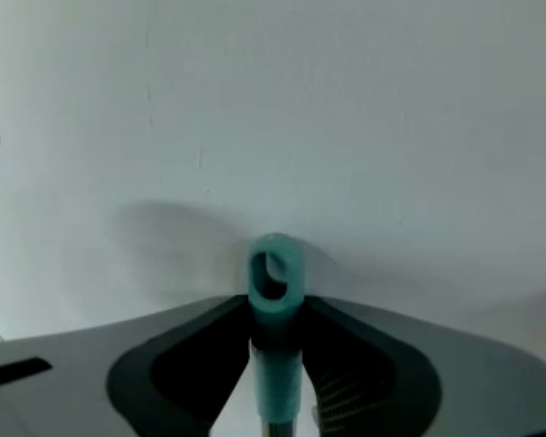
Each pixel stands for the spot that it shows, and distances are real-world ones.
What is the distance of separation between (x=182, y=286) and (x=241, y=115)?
8.9 centimetres

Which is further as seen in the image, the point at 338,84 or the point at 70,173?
the point at 70,173

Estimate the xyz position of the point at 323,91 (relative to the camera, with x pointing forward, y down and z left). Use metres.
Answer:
(0.072, -0.044, -0.018)

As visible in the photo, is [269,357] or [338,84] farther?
[269,357]

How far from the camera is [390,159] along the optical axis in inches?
3.01

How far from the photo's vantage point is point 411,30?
0.191 ft

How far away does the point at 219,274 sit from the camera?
0.359 ft

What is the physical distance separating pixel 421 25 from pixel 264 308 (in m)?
0.13

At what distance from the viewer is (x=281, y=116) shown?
0.08 metres

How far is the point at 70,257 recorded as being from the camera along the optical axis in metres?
0.14

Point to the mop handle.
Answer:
(275,394)

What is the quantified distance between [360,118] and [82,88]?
137 millimetres

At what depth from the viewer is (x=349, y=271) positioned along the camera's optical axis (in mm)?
95

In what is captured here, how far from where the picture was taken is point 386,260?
0.09 metres

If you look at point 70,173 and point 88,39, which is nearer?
point 88,39

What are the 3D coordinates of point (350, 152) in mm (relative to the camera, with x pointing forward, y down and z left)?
(78, -23, -28)

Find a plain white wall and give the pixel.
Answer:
[329,56]

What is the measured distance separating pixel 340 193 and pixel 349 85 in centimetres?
4.0

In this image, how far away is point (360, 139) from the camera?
76 millimetres
